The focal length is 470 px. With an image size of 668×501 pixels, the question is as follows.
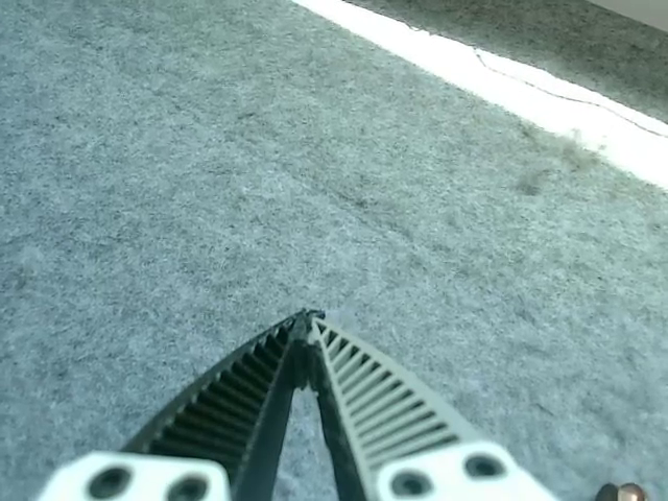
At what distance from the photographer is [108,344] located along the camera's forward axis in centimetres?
19.4

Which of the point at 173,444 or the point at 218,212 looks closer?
the point at 173,444

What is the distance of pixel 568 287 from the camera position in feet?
0.74

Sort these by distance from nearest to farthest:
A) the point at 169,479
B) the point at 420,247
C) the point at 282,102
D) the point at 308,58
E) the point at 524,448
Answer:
the point at 169,479, the point at 524,448, the point at 420,247, the point at 282,102, the point at 308,58

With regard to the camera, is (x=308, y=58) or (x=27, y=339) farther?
(x=308, y=58)

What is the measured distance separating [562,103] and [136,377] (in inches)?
11.53

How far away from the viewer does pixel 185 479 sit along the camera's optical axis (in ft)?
0.23

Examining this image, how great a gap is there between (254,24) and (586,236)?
0.833 feet

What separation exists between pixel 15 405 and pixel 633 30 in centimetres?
46.0

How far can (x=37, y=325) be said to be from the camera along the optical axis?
7.75 inches

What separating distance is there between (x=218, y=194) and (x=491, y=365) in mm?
154

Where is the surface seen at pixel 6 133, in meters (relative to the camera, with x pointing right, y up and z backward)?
(-0.179, 0.064, -0.257)

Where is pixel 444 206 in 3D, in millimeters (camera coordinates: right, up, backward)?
(58, 23, -248)

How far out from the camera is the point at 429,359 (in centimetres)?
20.0

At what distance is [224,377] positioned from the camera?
0.10 metres

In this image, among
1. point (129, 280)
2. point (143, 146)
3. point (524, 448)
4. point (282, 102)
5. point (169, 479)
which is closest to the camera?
point (169, 479)

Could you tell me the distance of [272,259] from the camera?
22.3 cm

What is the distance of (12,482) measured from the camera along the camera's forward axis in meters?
0.16

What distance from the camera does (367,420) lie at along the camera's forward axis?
9.2 cm

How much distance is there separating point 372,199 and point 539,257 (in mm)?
88

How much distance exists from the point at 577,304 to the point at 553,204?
2.39 inches

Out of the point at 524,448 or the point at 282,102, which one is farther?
the point at 282,102

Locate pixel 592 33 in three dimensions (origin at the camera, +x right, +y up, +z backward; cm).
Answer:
(19.4, 16.3, -35.5)
